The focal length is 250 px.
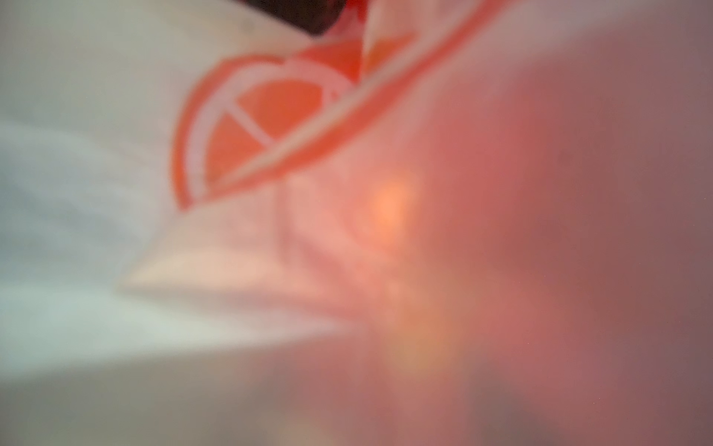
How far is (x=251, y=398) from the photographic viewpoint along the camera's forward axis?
2.55 inches

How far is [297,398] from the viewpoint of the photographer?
99 millimetres

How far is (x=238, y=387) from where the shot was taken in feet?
0.37

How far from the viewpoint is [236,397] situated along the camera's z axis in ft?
0.37

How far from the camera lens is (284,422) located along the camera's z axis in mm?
97

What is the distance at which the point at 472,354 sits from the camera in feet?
0.31

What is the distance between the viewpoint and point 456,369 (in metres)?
0.10
